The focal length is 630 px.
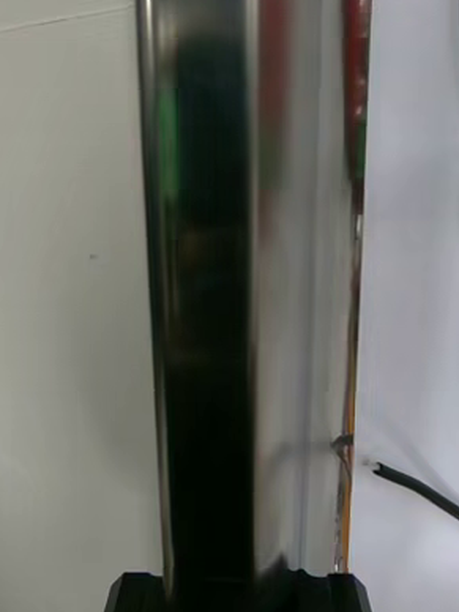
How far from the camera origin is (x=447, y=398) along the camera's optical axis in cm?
10.4

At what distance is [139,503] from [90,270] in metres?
0.05

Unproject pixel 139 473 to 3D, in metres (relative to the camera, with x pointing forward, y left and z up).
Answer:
(0.118, 0.017, -0.031)

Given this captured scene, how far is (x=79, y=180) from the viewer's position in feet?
0.33

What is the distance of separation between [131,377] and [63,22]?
2.31 inches

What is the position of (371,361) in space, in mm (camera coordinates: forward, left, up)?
(104, -24, -9)

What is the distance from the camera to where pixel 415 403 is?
0.10m

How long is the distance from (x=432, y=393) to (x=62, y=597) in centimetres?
8.8

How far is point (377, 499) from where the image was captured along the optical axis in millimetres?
112

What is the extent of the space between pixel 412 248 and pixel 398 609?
0.233 ft

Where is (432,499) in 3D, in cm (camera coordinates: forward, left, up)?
(11.1, -3.6, -3.4)

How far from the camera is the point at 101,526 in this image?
123 millimetres

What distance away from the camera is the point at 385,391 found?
10.5cm

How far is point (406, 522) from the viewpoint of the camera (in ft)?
0.37

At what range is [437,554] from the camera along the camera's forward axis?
11.4 centimetres

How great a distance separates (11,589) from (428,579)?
0.09 metres

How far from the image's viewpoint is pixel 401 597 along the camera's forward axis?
119mm

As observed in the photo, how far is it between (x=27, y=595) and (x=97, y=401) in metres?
0.05
